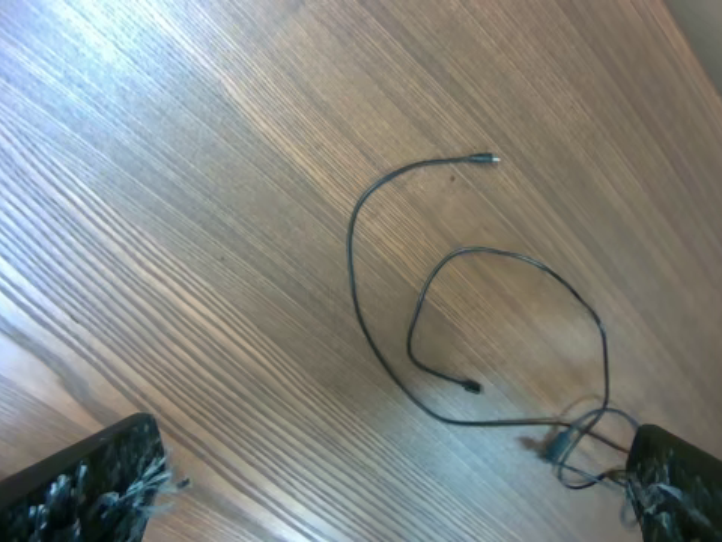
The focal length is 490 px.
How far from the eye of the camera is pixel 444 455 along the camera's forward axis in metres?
0.48

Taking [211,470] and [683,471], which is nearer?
[683,471]

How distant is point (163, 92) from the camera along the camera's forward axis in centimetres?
38.7

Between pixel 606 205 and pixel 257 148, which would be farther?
pixel 606 205

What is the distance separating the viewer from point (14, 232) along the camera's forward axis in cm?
38.0

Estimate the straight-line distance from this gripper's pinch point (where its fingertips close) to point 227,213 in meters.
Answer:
0.34

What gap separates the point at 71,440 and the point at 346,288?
252 mm

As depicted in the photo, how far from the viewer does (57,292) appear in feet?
1.28

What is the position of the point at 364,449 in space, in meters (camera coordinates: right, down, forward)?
(0.004, 0.170, 0.465)

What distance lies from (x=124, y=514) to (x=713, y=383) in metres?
0.67

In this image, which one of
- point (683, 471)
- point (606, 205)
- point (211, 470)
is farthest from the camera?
point (606, 205)

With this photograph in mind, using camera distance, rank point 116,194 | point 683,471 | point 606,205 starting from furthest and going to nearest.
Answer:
point 606,205, point 116,194, point 683,471

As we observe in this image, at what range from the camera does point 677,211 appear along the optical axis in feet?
1.66

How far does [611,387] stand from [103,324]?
503 millimetres

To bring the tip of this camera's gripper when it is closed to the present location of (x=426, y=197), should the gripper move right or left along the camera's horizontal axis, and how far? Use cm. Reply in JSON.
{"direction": "right", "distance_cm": 5.3}

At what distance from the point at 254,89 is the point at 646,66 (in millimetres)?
389

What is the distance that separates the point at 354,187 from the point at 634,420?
41.5cm

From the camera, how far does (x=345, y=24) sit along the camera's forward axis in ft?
1.34

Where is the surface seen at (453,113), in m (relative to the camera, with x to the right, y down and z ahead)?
(0.085, -0.143, 0.438)

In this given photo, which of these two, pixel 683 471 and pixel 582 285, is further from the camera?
pixel 582 285

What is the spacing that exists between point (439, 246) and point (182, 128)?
23.8 centimetres

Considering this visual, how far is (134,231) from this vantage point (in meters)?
0.40

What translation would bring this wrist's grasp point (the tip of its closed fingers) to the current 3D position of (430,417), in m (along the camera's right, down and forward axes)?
(0.062, 0.110, 0.380)

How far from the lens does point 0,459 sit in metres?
0.40

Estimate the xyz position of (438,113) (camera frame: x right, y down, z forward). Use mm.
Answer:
(70, -141, 435)

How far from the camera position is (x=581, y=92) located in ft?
1.51

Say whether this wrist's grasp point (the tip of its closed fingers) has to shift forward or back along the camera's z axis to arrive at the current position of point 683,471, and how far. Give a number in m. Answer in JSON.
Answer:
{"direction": "back", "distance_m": 0.021}
